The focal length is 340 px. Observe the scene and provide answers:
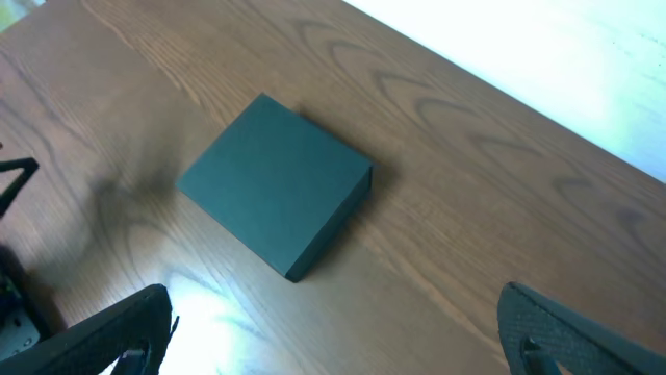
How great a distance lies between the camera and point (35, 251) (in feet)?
1.737

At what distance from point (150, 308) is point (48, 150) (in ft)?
2.276

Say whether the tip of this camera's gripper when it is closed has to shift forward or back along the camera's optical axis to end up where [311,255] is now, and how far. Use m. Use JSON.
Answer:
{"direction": "forward", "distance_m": 0.351}

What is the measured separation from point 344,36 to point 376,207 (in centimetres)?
34.0

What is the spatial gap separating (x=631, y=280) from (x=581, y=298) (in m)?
0.070

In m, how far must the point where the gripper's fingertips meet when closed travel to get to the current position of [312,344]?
0.391

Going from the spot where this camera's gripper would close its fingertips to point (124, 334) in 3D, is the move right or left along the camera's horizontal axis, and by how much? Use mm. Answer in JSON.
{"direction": "left", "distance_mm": 47}

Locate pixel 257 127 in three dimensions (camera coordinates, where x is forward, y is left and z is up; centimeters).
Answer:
(47.8, 10.2, 8.2)

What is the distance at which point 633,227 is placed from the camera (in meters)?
0.461

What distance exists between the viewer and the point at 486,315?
0.438 m

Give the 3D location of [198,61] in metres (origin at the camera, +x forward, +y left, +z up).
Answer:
(0.642, 0.252, 0.237)

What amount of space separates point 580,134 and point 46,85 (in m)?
0.964

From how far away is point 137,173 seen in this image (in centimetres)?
56.4

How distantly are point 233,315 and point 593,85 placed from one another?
587 mm

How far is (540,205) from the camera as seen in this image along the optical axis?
0.484 metres

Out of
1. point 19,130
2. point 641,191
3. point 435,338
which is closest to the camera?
point 435,338

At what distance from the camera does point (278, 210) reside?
1.405 ft

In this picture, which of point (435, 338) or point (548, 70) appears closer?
point (435, 338)

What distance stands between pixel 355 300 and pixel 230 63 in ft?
1.571

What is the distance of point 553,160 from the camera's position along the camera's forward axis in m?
0.507

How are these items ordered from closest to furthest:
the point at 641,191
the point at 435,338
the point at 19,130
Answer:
1. the point at 435,338
2. the point at 641,191
3. the point at 19,130

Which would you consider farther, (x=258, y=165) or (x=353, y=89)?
(x=353, y=89)

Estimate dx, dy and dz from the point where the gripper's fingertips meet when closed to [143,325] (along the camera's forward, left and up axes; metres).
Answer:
(-0.011, 0.046, 0.000)

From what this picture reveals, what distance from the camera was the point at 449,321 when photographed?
1.441 ft

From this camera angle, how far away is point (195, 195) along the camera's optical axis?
1.470 feet

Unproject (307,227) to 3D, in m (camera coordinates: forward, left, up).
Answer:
(0.417, 0.028, -0.051)
